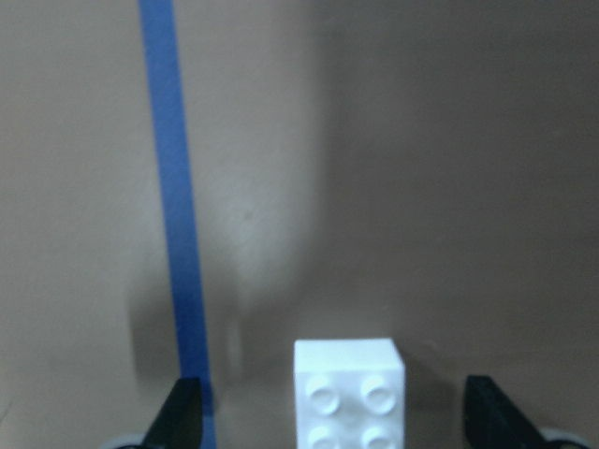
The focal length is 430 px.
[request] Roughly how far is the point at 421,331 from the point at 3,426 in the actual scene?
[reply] 15.5 centimeters
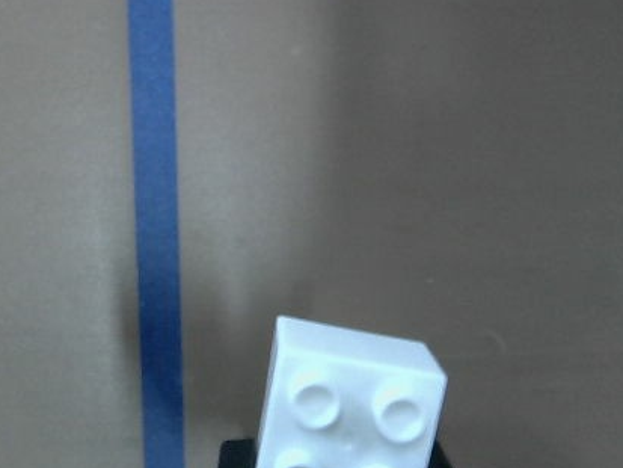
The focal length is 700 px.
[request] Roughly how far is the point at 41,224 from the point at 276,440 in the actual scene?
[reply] 8.1 centimeters
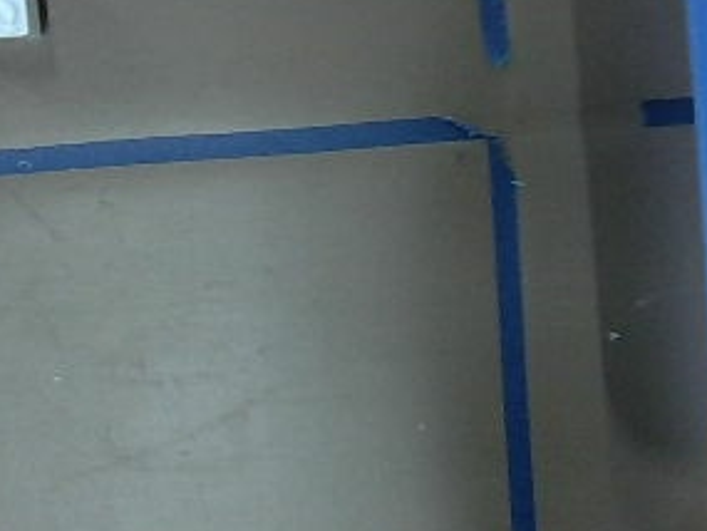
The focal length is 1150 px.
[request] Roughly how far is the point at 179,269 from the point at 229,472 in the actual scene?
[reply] 8.7 centimeters
